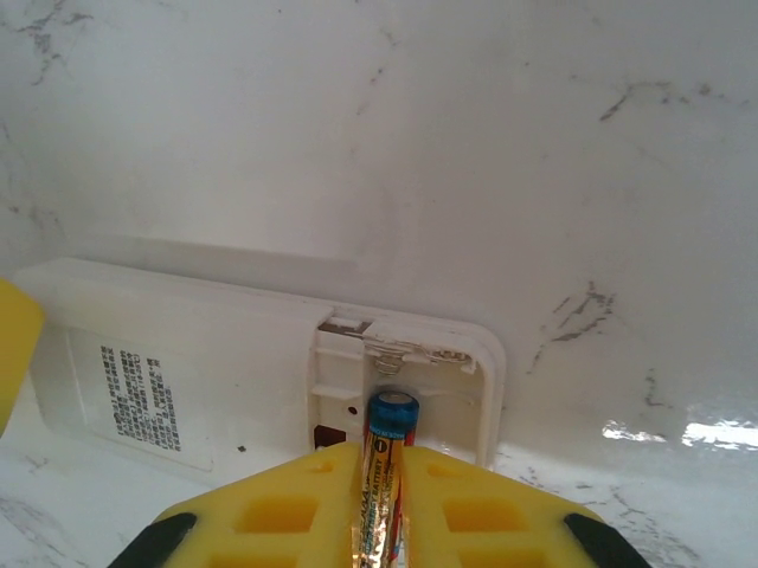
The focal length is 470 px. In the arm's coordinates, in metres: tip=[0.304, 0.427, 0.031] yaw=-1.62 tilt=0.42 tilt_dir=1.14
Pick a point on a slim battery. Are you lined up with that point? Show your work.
Slim battery: at (390, 439)
Where the gripper would land: (385, 461)
Error right in the picture ~ 0.001 m
Error up in the picture ~ 0.005 m
Picture right, in the arm's axes = (cos(yaw), sin(yaw)) = (cos(-1.62), sin(-1.62)) = (-0.049, -0.999)
Picture up, in the arm's axes = (-sin(yaw), cos(yaw)) = (0.999, -0.049)
Move = error right * picture right + error up * picture up = 0.001 * (-0.049, -0.999) + 0.005 * (0.999, -0.049) = (0.005, -0.001) m
Target = tip + move = (0.304, 0.427) + (0.005, -0.001) = (0.309, 0.426) m
Length of the move = sqrt(0.005**2 + (-0.001)**2) = 0.005 m
Lined up (within 0.02 m)? 0.005 < 0.02, so yes
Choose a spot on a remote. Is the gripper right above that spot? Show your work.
Remote: at (203, 356)
Where the gripper would land: (385, 461)
Error right in the picture ~ -0.042 m
Error up in the picture ~ 0.018 m
Picture right, in the arm's axes = (cos(yaw), sin(yaw)) = (cos(-1.62), sin(-1.62)) = (-0.049, -0.999)
Picture up, in the arm's axes = (-sin(yaw), cos(yaw)) = (0.999, -0.049)
Move = error right * picture right + error up * picture up = -0.042 * (-0.049, -0.999) + 0.018 * (0.999, -0.049) = (0.020, 0.041) m
Target = tip + move = (0.304, 0.427) + (0.020, 0.041) = (0.324, 0.468) m
Length of the move = sqrt(0.020**2 + 0.041**2) = 0.046 m
Lined up (within 0.02 m)? 0.046 >= 0.02, so no
